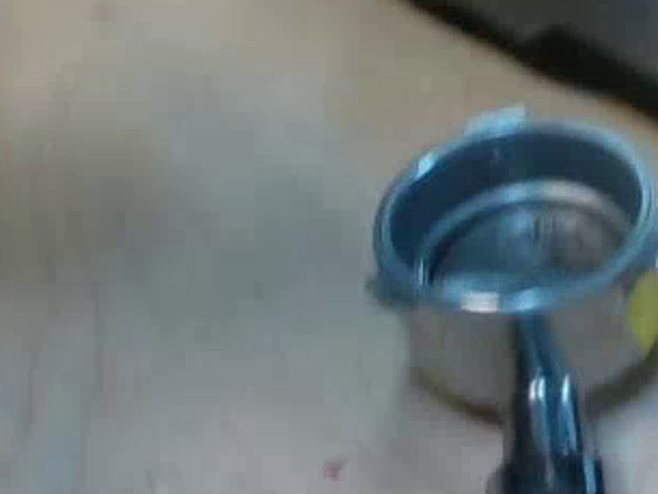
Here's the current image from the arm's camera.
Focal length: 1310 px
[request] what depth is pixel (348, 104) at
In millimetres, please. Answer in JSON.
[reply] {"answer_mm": 363}
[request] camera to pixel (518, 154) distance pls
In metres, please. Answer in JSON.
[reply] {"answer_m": 0.291}
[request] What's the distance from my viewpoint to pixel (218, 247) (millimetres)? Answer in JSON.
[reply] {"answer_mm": 335}
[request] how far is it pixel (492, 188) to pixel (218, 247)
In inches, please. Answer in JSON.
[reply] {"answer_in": 3.0}
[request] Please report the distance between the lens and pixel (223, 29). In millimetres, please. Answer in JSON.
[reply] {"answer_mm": 395}
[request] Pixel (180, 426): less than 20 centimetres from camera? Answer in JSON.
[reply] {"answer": false}
